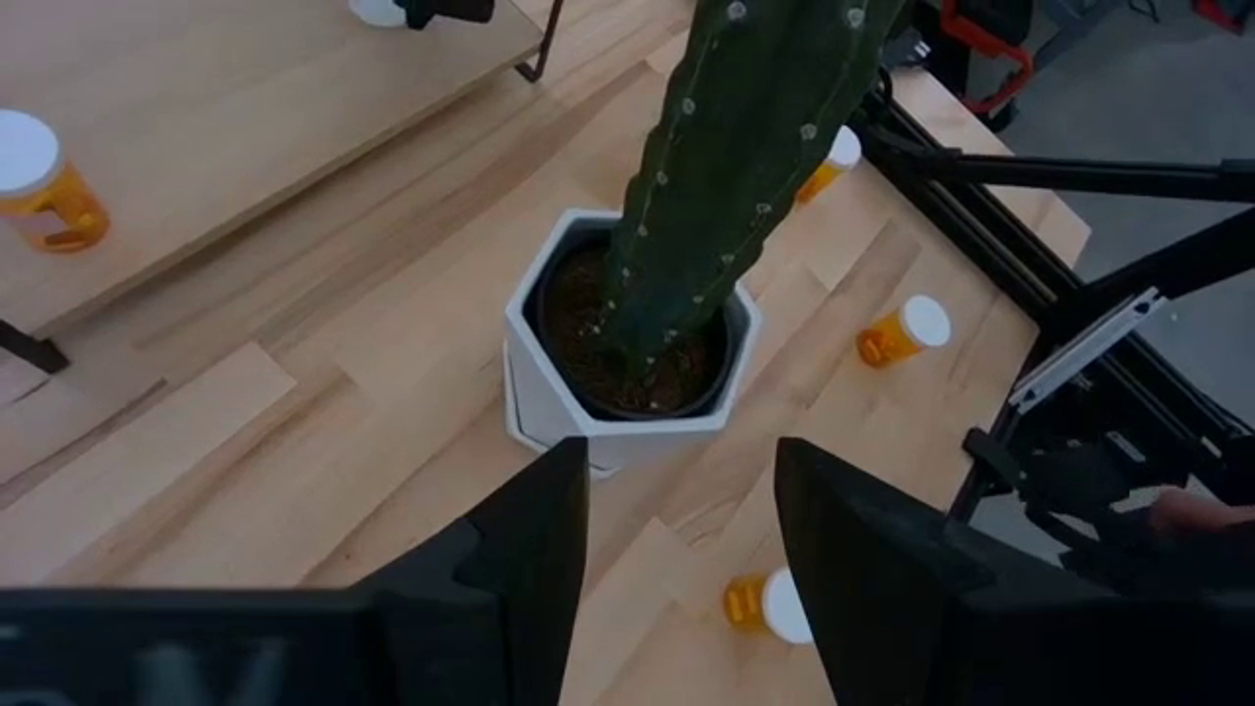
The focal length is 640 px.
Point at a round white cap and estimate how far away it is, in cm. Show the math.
Position in the image: (781, 601)
Edges: (770, 574), (793, 641)
Span in pixels = √((793 - 770)² + (641 - 574)²) = 71 px
Actual span ≈ 4.2 cm
Depth = focal length × actual span / span in pixels = 640 × 4.2 / 71 = 37.9 cm
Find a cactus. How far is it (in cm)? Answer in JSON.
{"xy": [773, 77], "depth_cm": 18.4}
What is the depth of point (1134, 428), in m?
0.665
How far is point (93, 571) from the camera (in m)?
0.343
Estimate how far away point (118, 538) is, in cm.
35.1
